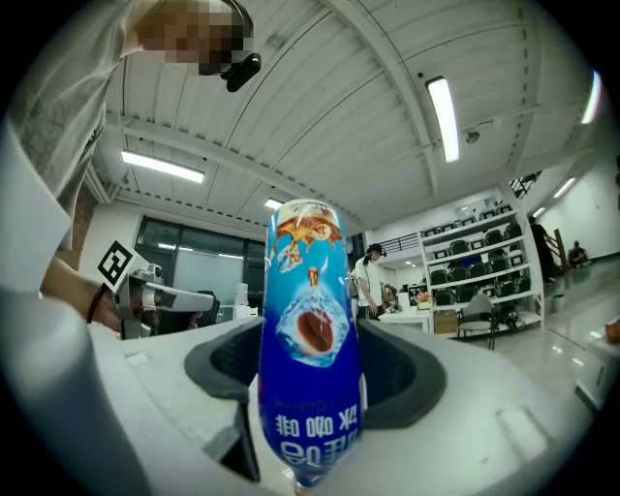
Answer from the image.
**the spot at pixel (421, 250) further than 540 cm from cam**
No.

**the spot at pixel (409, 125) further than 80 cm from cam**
Yes.

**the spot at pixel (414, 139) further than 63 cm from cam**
Yes.

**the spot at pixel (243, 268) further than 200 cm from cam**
Yes.

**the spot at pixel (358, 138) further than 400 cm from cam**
No.

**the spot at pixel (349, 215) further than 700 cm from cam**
No.

